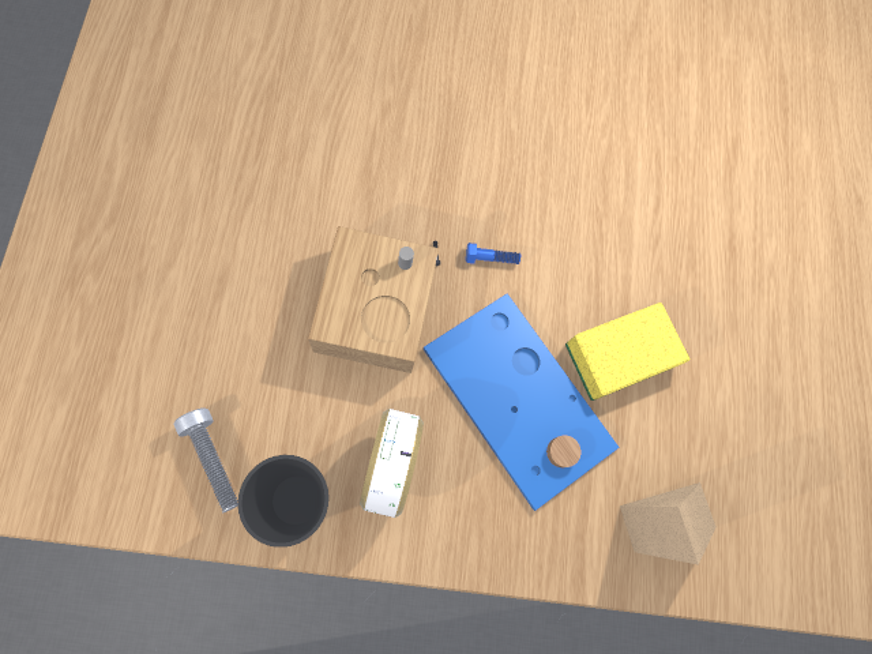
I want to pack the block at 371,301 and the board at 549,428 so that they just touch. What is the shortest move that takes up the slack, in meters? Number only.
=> 0.006
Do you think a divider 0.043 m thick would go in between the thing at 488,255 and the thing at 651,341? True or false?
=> true
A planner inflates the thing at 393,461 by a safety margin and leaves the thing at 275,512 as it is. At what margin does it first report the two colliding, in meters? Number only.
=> 0.026
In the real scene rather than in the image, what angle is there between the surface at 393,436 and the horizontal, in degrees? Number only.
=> 24
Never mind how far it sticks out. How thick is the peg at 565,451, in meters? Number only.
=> 0.028
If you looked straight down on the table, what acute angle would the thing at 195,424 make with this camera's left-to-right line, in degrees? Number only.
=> 62
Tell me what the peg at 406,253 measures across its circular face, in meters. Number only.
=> 0.013
